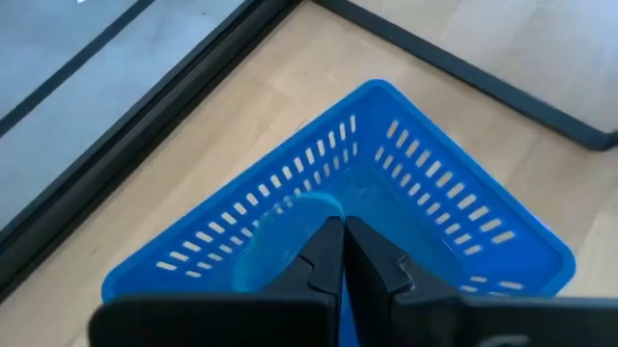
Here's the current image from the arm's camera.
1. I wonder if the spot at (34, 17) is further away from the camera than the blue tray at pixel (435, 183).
yes
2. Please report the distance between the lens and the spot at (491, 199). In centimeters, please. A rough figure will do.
13 centimetres
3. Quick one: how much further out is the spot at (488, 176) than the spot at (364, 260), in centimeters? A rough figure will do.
5 centimetres
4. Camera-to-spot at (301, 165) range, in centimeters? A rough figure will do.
16 centimetres
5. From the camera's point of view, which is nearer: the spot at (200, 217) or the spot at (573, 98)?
the spot at (200, 217)
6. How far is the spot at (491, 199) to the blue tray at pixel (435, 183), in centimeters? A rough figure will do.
3 centimetres
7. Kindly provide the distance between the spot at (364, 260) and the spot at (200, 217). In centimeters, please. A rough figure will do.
8 centimetres
